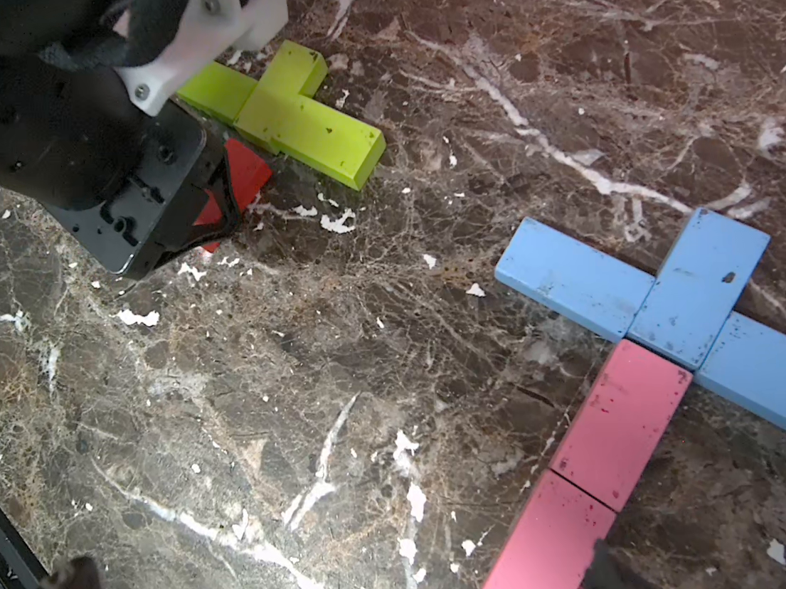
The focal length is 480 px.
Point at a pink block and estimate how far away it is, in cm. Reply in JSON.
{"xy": [627, 411], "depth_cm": 19.7}
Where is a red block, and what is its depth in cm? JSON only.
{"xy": [252, 174], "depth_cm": 28.8}
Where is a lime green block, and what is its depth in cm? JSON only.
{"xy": [219, 91], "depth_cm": 30.5}
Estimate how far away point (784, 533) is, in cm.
18.4
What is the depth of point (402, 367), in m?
0.243
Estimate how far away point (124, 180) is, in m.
0.197
